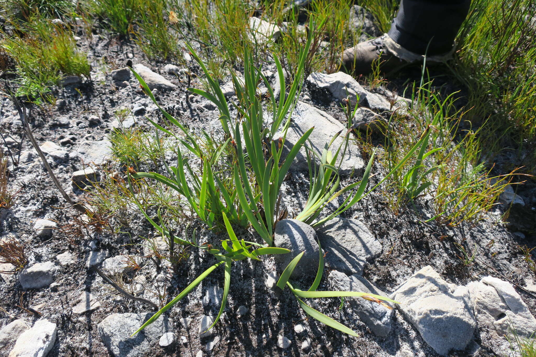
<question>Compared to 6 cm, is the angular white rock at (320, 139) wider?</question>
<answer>Yes.</answer>
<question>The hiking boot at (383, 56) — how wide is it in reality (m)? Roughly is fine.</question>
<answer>About 0.10 m across.</answer>
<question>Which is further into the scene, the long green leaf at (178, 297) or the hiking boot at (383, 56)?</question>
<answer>I'd go with the hiking boot.</answer>
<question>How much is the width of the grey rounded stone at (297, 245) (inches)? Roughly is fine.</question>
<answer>3 in, roughly.</answer>
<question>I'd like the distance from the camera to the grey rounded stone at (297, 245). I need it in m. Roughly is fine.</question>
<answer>The camera is 0.58 m from the grey rounded stone at (297, 245).</answer>
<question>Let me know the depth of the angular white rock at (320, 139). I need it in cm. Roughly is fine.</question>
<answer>The depth is 79 cm.</answer>
